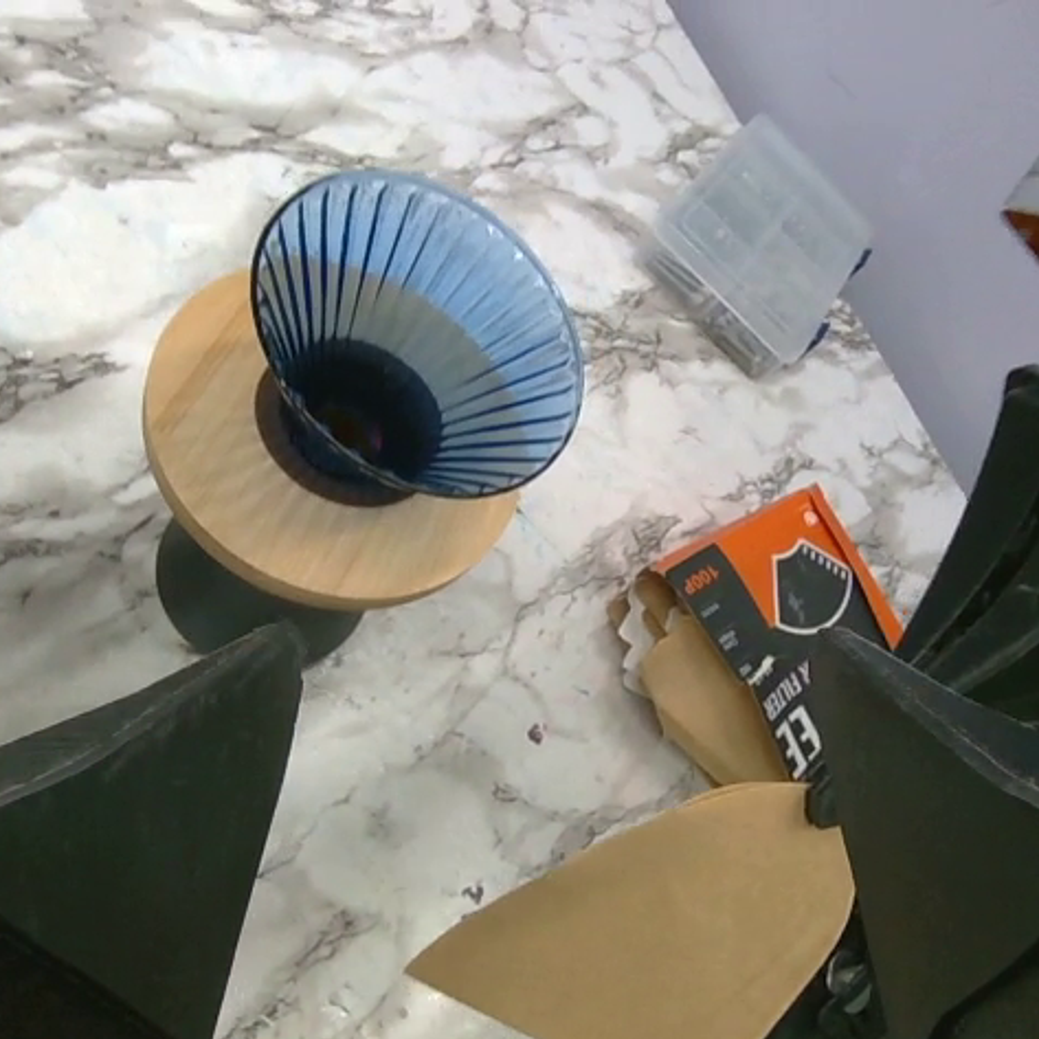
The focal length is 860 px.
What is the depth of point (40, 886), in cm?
7.9
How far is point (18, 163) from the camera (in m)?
0.400
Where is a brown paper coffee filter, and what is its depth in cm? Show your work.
Position in the image: (710, 714)
Edges: (674, 741), (746, 687)
Size in the image = √((746 - 674)² + (741 - 687)²) = 90 px
True size ≈ 4.6 cm
Distance = focal length × true size / size in the image = 860 × 4.6 / 90 = 44.0 cm
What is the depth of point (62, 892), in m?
0.082
